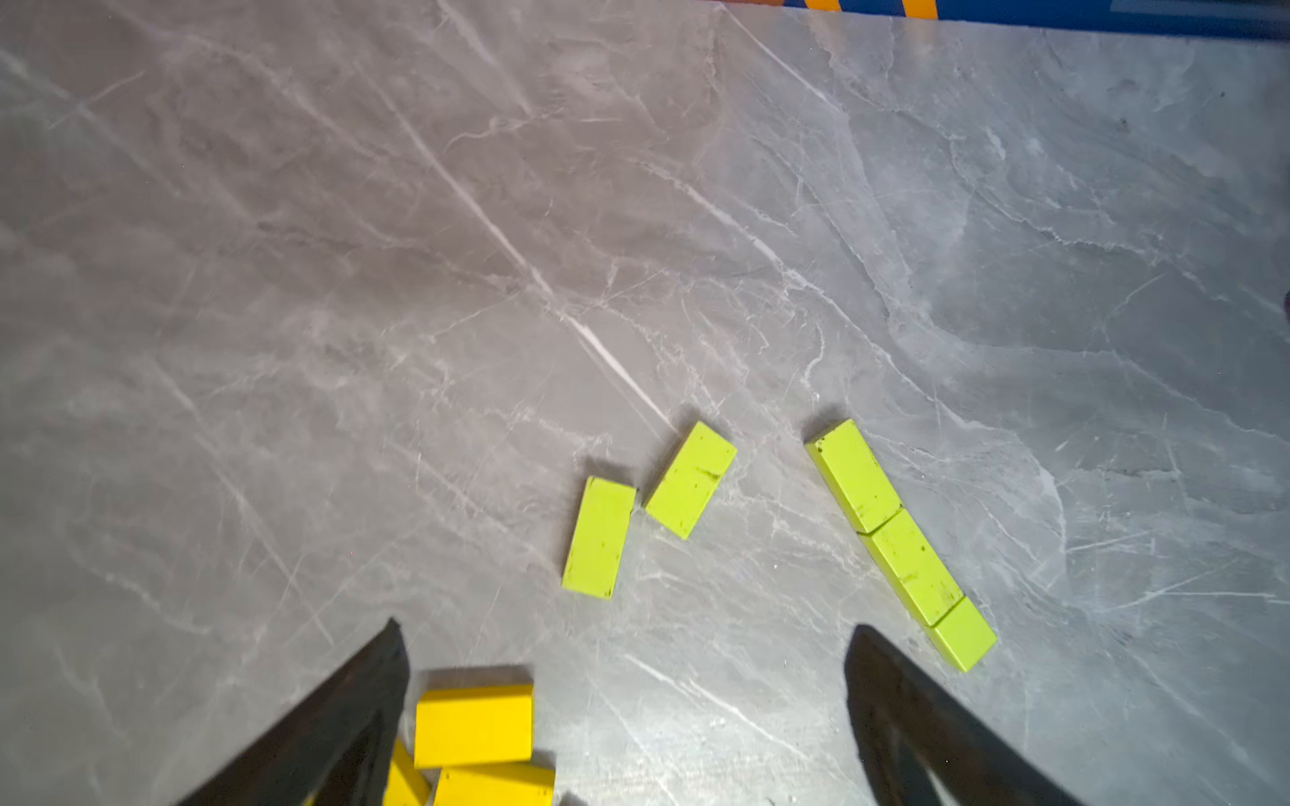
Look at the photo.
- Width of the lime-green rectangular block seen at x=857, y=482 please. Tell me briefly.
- Looks like 3.3 cm.
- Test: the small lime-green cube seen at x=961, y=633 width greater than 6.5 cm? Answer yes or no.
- No
